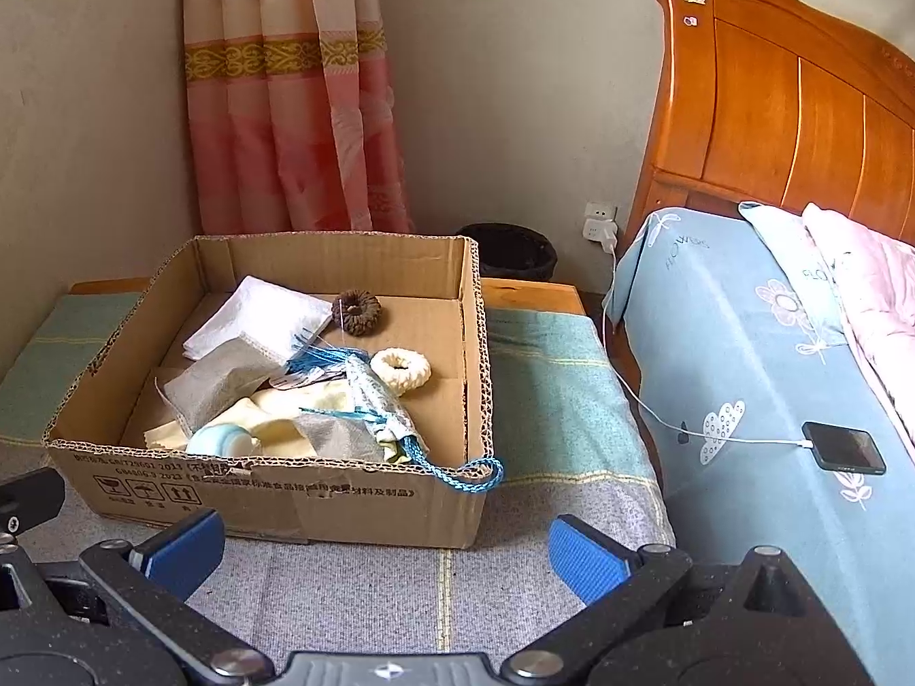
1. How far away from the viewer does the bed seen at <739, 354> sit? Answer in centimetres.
62.7 cm
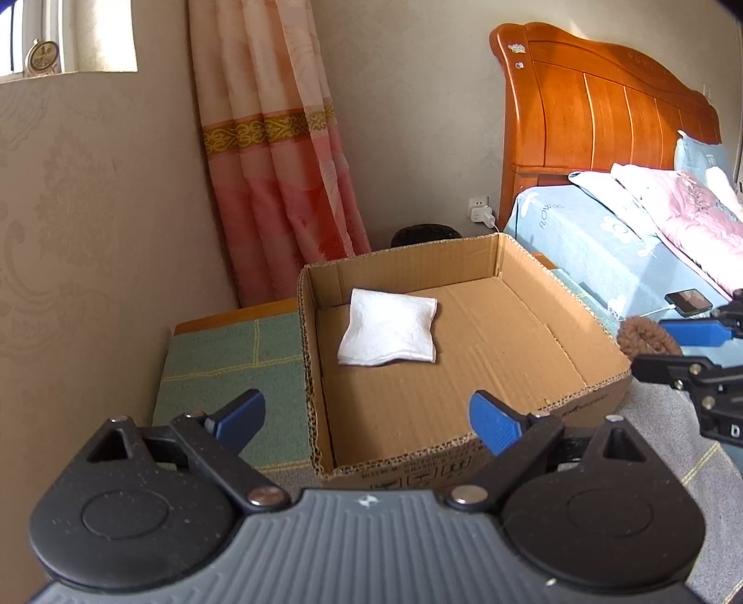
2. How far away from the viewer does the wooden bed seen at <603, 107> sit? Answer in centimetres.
91.5 cm
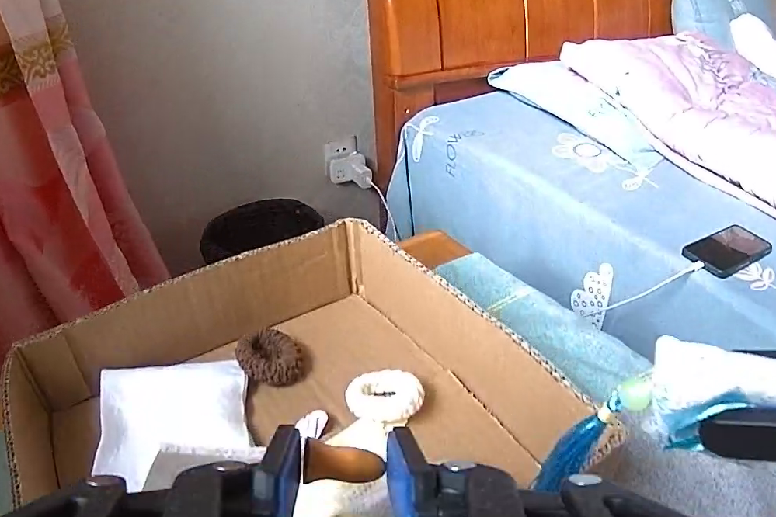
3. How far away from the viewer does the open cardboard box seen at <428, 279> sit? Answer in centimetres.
33.2 cm
